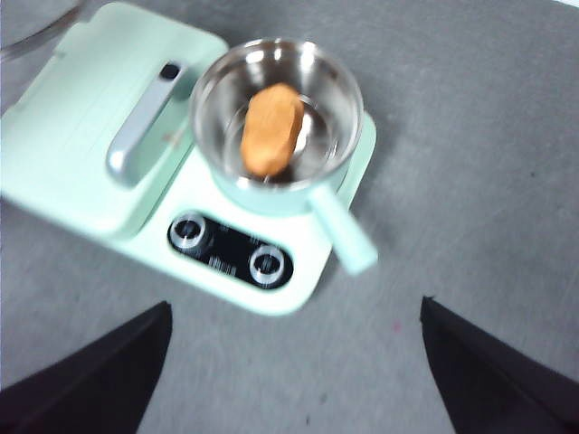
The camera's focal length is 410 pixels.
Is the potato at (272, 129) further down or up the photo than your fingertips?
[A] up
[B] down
[A]
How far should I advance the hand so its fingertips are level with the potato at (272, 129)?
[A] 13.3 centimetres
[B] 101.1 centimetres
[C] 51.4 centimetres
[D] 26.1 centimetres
[D]
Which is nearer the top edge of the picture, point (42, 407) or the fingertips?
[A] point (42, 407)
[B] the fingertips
[B]
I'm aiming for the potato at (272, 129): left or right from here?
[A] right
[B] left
[B]
